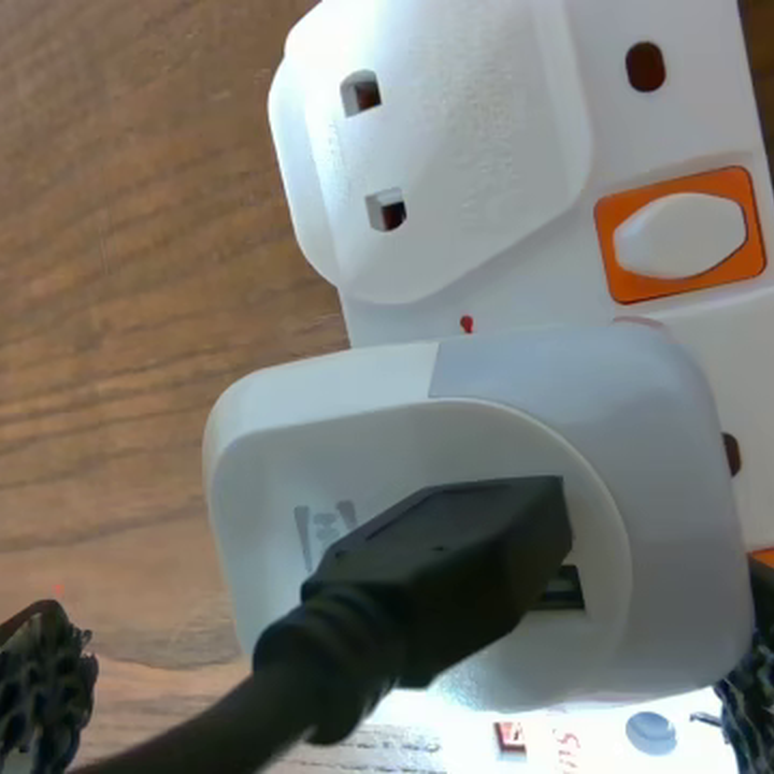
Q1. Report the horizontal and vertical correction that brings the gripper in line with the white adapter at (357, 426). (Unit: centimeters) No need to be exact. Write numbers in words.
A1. left zero centimetres / up three centimetres

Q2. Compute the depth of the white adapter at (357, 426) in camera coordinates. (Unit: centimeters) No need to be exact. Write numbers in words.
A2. eight centimetres

